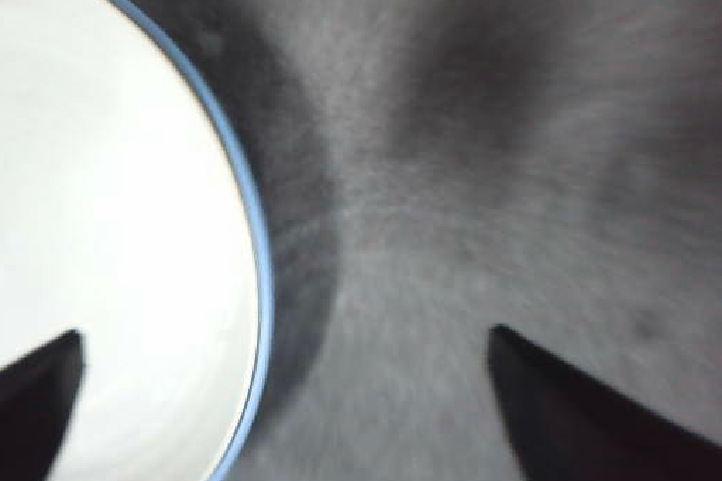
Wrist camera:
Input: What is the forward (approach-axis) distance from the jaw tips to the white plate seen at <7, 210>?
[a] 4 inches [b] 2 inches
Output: [a] 4 inches
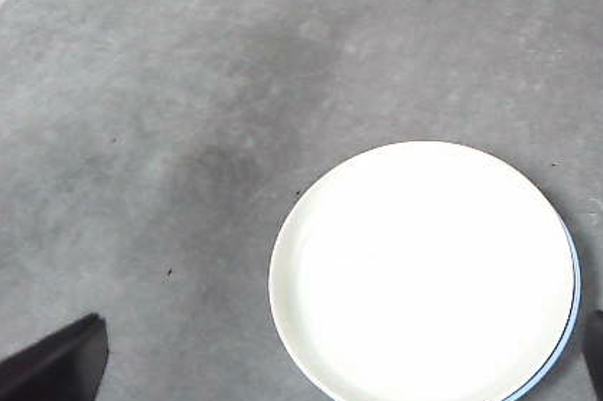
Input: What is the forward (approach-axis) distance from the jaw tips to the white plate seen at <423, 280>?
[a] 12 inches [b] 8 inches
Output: [a] 12 inches
